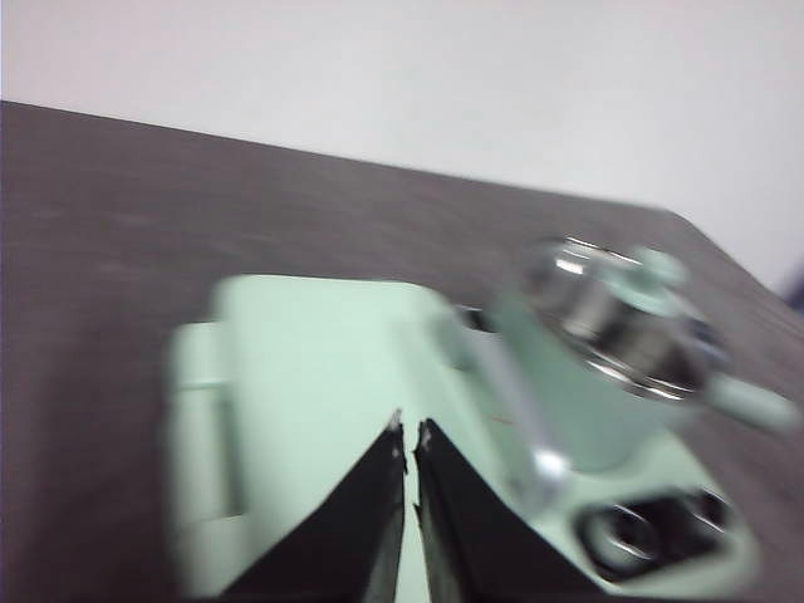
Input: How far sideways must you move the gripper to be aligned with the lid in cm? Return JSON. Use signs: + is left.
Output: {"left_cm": -13.2}
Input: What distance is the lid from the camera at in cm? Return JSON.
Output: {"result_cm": 37.9}
